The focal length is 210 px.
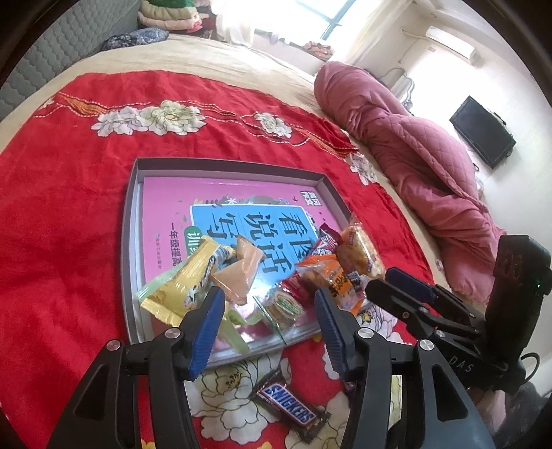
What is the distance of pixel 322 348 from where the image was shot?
0.20m

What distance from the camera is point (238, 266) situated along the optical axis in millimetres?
183

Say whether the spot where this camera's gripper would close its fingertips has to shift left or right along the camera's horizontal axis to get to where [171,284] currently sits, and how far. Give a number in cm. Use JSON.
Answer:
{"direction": "left", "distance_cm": 6.8}

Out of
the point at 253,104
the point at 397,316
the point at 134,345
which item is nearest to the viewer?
the point at 134,345

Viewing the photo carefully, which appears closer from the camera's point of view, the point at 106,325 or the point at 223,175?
the point at 106,325

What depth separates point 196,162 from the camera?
0.25m

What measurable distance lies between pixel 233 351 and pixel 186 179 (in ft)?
0.69

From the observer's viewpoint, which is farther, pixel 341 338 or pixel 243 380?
pixel 243 380

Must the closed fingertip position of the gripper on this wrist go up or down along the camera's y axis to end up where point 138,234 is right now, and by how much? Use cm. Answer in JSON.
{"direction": "up", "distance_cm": 3.7}

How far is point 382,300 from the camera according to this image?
136 mm

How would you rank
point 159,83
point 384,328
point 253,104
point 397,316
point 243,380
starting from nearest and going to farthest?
point 397,316 → point 243,380 → point 384,328 → point 159,83 → point 253,104

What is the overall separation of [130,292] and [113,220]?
3.34 inches

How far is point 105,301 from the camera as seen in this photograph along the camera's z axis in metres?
0.14

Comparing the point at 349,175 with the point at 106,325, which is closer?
the point at 106,325

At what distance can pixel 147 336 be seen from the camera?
5.35 inches

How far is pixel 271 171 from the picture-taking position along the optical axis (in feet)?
1.01

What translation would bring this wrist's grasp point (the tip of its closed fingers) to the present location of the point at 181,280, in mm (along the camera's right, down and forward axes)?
(-62, -4, 6)

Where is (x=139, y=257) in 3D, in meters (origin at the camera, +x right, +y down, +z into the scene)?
(-0.125, 0.020, 0.173)

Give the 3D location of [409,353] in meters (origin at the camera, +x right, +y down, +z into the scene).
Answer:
(0.057, 0.048, 0.064)

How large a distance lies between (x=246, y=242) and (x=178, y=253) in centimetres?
7.0

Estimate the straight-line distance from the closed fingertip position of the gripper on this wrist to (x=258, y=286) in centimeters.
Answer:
8.6

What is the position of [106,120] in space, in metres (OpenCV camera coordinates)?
(-0.277, -0.195, 0.237)

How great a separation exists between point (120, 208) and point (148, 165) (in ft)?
0.21

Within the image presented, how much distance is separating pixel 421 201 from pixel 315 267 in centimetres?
55.1

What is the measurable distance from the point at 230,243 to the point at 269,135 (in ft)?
0.91

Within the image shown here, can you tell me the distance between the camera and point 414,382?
0.169 feet

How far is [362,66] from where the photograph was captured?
2.16 m
